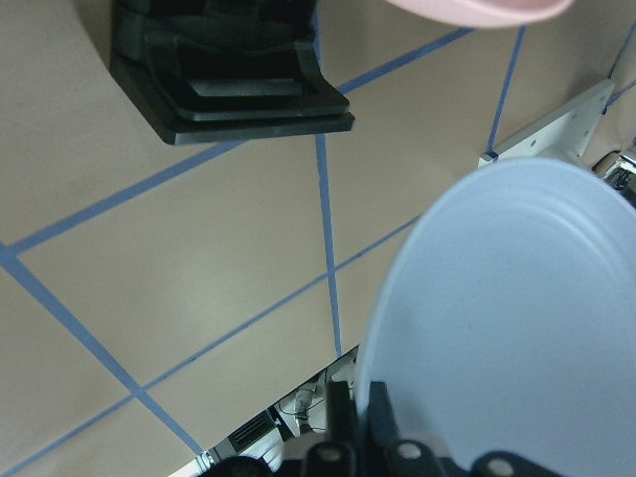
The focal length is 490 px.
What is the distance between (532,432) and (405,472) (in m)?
0.140

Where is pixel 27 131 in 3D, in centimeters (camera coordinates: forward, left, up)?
(25.7, 15.4, 5.7)

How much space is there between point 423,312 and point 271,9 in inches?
7.27

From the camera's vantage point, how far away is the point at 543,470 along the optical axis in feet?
0.345

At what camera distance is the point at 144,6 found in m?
0.232

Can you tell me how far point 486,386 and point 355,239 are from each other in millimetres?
337

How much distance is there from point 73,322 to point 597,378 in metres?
0.345

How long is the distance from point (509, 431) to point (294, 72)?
21.8cm

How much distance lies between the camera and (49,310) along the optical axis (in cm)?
34.3

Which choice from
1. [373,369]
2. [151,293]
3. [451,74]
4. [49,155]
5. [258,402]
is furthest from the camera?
[258,402]

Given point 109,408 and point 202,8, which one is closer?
point 202,8

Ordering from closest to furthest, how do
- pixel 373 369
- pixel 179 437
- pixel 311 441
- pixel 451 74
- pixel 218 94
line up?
pixel 311 441 → pixel 373 369 → pixel 218 94 → pixel 451 74 → pixel 179 437

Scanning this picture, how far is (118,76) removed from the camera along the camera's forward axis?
0.255 metres

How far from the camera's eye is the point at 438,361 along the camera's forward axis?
0.198 metres

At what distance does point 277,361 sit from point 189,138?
444mm

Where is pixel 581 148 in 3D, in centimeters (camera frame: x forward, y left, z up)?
(75.5, -40.9, 14.1)

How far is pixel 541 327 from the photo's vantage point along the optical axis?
0.742 ft

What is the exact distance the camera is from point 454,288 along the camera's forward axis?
0.671 ft

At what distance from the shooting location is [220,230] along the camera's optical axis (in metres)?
0.398

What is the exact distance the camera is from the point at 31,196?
281 millimetres

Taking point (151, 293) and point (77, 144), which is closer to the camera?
point (77, 144)

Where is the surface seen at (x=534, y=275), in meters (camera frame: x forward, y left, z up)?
(0.225, -0.100, -0.017)

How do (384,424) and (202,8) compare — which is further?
(202,8)
